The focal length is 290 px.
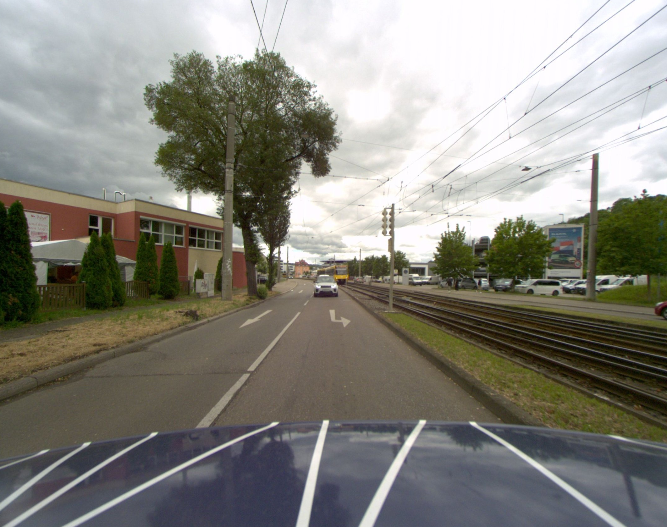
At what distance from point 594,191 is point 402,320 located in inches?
896

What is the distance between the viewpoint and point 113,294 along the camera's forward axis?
11.6m

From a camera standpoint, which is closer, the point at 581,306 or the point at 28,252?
the point at 28,252

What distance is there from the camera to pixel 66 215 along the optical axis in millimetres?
19270

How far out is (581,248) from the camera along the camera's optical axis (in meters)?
49.8

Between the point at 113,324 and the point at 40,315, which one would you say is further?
the point at 40,315

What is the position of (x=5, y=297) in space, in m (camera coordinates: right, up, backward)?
(-9.16, -0.94, -7.69)

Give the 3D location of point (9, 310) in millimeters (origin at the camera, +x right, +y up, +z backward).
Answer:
(-9034, -1306, -7678)

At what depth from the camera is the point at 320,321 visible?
36.1ft

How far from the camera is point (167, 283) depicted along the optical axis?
1583 centimetres

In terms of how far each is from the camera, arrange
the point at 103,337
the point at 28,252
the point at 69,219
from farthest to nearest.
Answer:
1. the point at 69,219
2. the point at 28,252
3. the point at 103,337

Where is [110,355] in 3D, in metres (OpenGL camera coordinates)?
(-4.61, -1.90, -5.70)

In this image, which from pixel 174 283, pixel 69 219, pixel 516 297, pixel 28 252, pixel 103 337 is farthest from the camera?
pixel 516 297

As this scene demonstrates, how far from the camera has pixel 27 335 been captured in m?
7.38

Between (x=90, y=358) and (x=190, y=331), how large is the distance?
339 centimetres

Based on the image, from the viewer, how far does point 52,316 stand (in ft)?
30.4

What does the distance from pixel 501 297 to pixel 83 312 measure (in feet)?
101

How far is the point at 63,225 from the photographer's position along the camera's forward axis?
62.6 ft

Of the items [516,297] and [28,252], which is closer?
[28,252]

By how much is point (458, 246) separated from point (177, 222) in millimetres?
35908

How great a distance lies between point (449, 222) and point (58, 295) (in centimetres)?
4386

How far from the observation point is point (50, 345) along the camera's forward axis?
19.4 feet

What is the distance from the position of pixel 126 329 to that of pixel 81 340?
1.25 m
